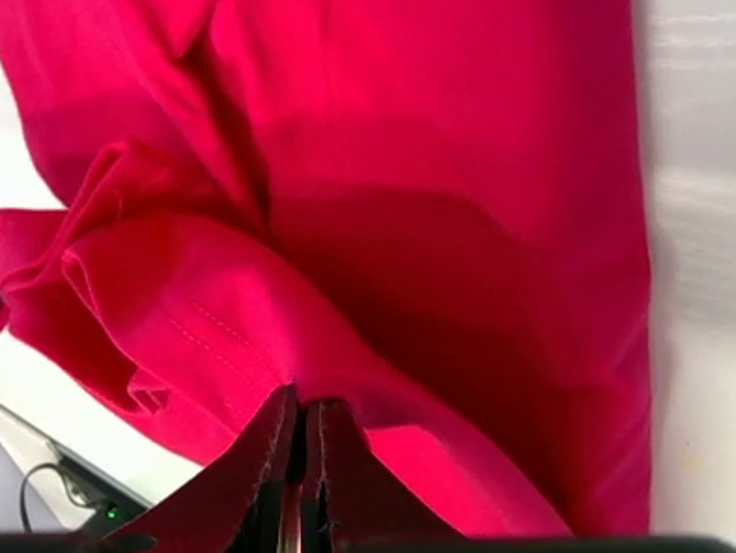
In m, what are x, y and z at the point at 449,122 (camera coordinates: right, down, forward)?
(0.018, -0.034, 0.165)

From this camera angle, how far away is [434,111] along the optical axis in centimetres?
16.5

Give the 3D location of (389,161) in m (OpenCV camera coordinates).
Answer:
(0.005, -0.028, 0.182)

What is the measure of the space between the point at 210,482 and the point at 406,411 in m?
0.09

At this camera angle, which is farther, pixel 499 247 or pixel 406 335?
pixel 406 335

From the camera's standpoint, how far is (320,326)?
184mm

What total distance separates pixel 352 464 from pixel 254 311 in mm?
97

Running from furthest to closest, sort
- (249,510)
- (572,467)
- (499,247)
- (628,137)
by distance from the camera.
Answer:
1. (572,467)
2. (499,247)
3. (628,137)
4. (249,510)

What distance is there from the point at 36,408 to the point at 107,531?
12.8cm

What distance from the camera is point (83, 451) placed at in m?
0.64

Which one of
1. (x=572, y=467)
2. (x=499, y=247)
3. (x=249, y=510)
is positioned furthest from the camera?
(x=572, y=467)

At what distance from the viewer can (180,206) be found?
22.3 centimetres

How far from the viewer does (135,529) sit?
7.7 cm

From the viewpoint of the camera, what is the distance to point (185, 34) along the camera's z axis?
0.20 metres

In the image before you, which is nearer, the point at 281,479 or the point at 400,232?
the point at 281,479

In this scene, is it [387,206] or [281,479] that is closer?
[281,479]

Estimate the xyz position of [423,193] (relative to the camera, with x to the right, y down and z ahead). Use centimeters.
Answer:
(1.3, -2.0, 18.1)

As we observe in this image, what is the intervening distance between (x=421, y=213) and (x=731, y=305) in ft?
0.24

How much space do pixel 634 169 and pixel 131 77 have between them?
0.15 m

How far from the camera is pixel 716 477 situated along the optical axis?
19.6cm

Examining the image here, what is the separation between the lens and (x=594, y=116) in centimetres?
14.7

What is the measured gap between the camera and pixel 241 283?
0.19 meters

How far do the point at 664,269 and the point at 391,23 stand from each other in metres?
0.08
